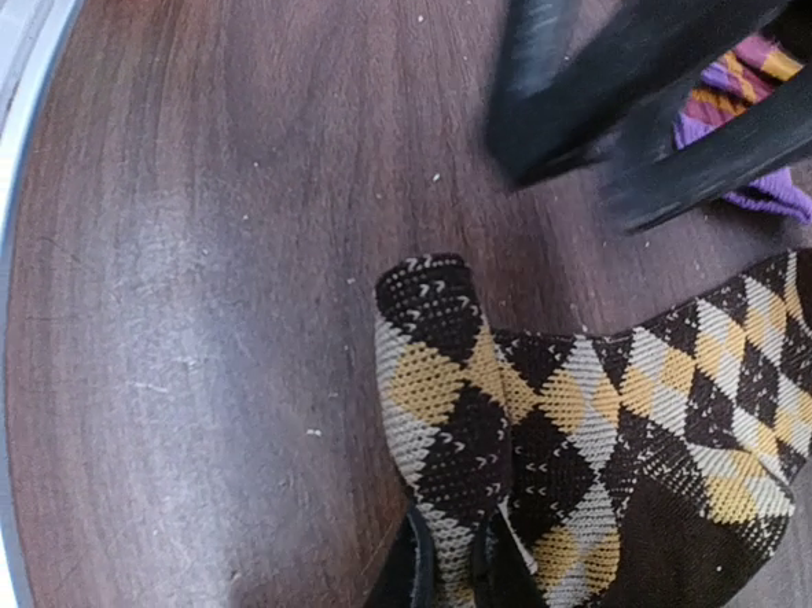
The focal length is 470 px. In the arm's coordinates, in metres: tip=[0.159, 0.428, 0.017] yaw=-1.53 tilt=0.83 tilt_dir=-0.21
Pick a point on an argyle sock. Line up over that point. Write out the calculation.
Argyle sock: pixel (636, 456)
Spot straight below the gripper: (454, 524)
Error right in the image ≈ 0.053 m
Error up in the image ≈ 0.013 m
Image right, in the arm's axes = (cos(yaw), sin(yaw)) = (cos(-1.53), sin(-1.53)) = (0.041, -0.999)
Image up, in the arm's axes = (-sin(yaw), cos(yaw)) = (0.999, 0.041)
Move = error right × image right + error up × image up = 0.053 × (0.041, -0.999) + 0.013 × (0.999, 0.041) = (0.015, -0.052) m
Goal = tip + move = (0.159, 0.428) + (0.015, -0.052) = (0.174, 0.376) m
Length of the move = √(0.015² + (-0.052)²) = 0.054 m
Lined up already (within 0.02 m)? 0.054 ≥ 0.02, so no
